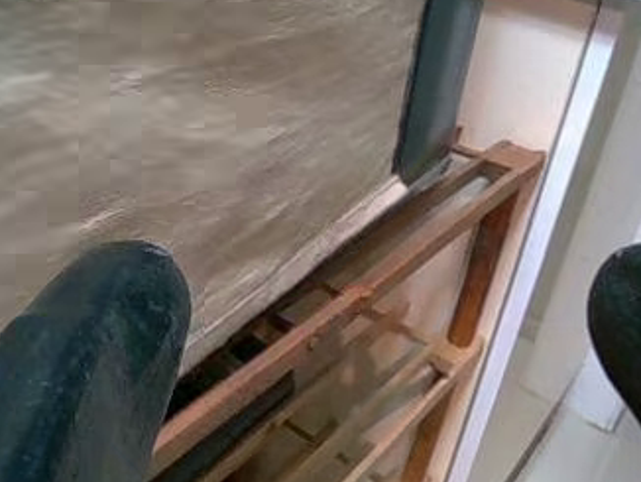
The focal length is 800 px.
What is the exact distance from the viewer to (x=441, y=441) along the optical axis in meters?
0.76

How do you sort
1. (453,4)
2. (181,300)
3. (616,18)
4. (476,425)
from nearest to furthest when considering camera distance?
(181,300) → (453,4) → (616,18) → (476,425)

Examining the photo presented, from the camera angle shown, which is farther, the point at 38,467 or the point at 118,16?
the point at 118,16

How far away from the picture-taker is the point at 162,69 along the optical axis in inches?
9.18

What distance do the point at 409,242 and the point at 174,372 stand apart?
0.38 metres

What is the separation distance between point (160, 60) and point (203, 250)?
0.256 feet

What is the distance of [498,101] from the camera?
614 mm

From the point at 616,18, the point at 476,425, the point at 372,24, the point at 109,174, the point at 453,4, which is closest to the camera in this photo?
the point at 109,174

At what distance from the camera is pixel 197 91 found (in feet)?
0.82

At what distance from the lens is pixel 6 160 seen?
7.83 inches

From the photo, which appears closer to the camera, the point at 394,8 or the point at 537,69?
the point at 394,8

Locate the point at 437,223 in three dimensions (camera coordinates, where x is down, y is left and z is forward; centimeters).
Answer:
(-1.3, -7.5, 50.5)

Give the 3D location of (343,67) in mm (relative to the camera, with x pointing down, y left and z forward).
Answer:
(-73, -9, 327)

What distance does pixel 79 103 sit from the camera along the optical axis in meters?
0.21

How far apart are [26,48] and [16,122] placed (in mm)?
19

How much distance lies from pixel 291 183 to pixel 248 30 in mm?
80

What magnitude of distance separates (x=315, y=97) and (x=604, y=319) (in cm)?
23.1

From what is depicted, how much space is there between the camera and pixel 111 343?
0.08 meters

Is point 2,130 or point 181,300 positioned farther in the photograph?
point 2,130

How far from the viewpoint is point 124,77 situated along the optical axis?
8.74 inches

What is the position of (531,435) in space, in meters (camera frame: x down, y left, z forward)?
(0.255, -0.278, 1.043)

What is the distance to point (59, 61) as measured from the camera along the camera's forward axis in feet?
0.66

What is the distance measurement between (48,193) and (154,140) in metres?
0.04
